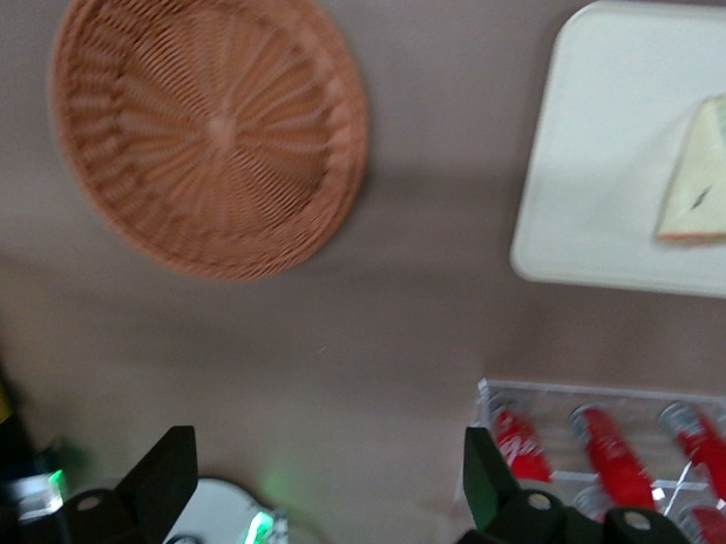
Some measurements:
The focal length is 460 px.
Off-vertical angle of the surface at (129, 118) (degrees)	78
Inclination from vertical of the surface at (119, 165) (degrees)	36
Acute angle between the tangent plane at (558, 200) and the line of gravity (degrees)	89
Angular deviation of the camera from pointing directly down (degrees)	24
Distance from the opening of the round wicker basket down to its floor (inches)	1.8
